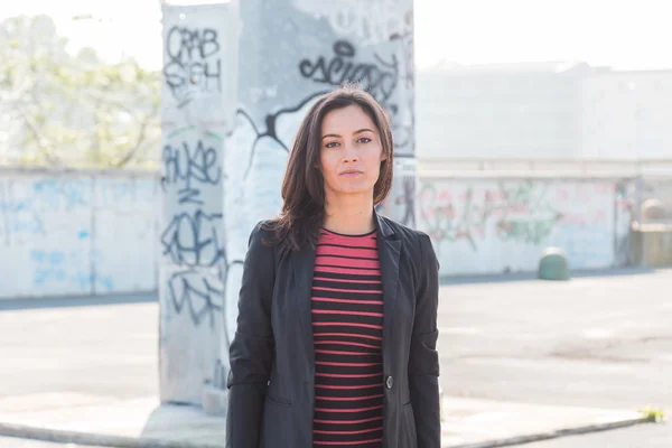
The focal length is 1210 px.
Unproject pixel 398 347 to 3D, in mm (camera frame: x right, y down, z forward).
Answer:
(171, 341, 3336)

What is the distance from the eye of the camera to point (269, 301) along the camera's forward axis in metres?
3.39

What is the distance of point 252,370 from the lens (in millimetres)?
3365

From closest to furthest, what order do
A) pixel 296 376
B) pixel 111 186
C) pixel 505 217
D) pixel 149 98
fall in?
pixel 296 376 < pixel 111 186 < pixel 505 217 < pixel 149 98

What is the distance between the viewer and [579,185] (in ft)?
89.6

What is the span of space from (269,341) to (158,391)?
22.4 ft

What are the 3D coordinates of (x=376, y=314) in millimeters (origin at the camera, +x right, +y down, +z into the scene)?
(113, 248, 3334)

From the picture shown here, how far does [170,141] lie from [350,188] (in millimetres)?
6033

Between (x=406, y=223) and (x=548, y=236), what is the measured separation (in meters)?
18.8

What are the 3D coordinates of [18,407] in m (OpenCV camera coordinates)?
(-2.42, 1.39, 9.21)

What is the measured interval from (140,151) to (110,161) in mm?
1378

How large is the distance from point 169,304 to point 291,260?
6.06 m

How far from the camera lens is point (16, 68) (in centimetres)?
3406

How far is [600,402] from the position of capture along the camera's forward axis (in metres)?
9.65

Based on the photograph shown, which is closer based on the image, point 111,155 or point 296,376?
point 296,376

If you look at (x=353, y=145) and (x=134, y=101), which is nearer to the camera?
(x=353, y=145)

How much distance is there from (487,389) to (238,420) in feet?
23.7

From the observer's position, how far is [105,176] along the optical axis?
20.3 metres

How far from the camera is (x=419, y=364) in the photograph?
3.51 meters

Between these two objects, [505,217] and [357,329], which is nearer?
[357,329]

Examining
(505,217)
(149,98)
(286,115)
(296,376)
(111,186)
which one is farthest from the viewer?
(149,98)

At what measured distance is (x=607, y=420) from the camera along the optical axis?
28.5 feet

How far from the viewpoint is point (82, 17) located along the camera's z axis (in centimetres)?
3241
